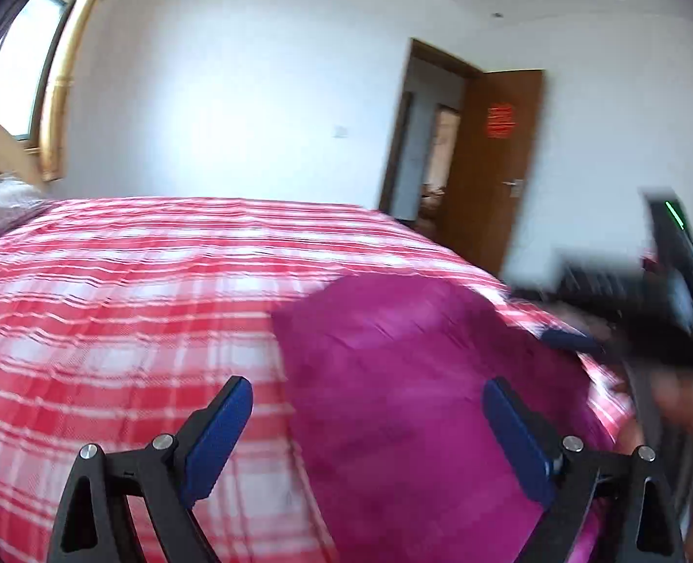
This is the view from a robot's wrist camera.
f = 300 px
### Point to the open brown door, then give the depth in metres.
(500, 174), 2.2 m

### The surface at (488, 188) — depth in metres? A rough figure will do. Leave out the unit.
2.4

